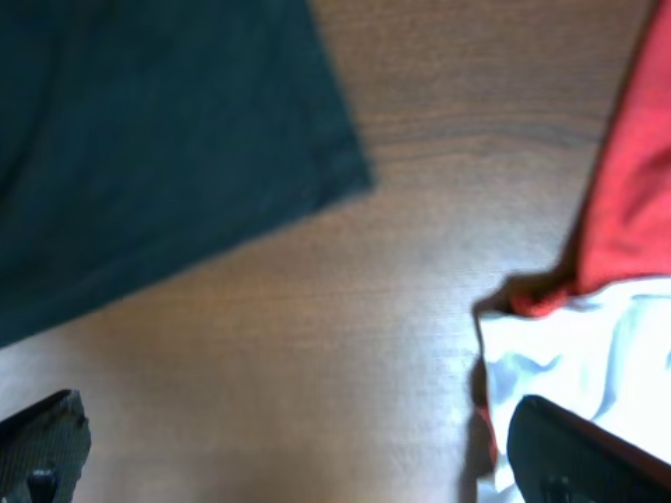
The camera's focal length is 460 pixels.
> What's the range from the camera to the spot at pixel (301, 220)? Use a full sentence.
The distance between the camera and the spot at pixel (301, 220) comes out to 10 inches.
> What's the range from the camera to the spot at pixel (352, 30)? Use a full sentence.
The distance between the camera and the spot at pixel (352, 30) comes out to 9 inches.
> What's the range from the camera to the spot at pixel (58, 273)? Use a full sentence.
The distance between the camera and the spot at pixel (58, 273) comes out to 10 inches.
